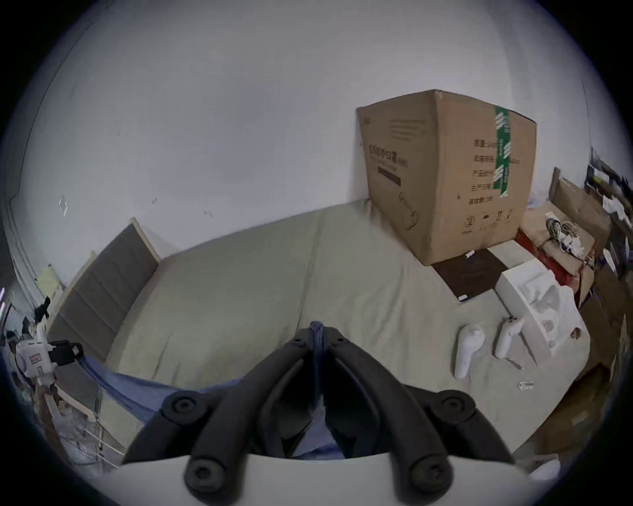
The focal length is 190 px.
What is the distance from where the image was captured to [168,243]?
3.371 feet

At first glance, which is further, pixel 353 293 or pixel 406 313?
pixel 353 293

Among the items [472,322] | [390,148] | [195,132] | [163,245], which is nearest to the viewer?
[472,322]

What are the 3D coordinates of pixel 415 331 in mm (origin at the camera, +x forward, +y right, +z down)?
(378, 235, 185)

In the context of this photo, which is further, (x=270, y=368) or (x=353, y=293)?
(x=353, y=293)

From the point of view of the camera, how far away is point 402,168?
1.717 feet

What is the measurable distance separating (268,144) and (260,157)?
0.248ft

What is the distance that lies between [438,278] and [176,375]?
0.841m

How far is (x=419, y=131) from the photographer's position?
0.360 metres

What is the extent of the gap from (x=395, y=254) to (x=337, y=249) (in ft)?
0.695

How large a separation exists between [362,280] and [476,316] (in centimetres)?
34.7

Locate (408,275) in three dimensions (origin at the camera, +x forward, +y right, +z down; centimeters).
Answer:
(51.7, 27.8, 6.5)

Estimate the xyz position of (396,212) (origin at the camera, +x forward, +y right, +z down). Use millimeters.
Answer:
(670, 310, -157)

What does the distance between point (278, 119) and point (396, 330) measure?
0.947m

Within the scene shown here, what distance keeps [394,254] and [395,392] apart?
605mm

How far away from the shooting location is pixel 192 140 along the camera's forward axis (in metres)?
0.706

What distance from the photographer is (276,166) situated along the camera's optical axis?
0.862m

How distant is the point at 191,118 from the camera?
2.083 feet

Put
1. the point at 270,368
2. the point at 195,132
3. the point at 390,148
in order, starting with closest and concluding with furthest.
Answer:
the point at 270,368
the point at 390,148
the point at 195,132

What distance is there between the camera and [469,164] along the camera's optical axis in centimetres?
33.1

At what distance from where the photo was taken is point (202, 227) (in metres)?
1.002

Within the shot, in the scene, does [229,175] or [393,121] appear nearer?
[393,121]

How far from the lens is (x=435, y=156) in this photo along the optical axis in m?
0.343
